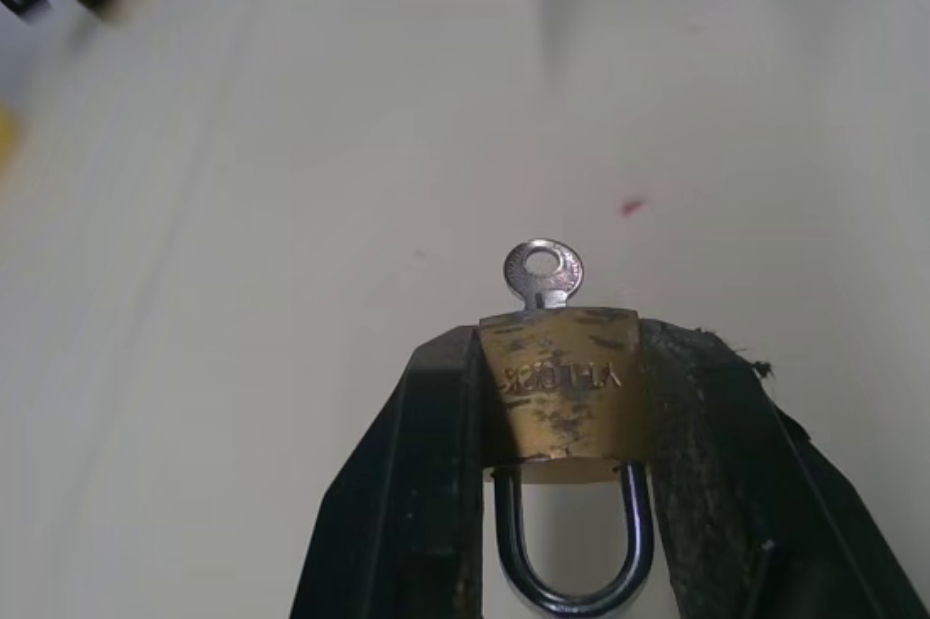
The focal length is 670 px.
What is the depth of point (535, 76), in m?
0.194
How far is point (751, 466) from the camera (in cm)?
6.4
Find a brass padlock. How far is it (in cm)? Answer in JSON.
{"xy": [564, 424], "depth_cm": 8.6}
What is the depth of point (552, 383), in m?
0.087
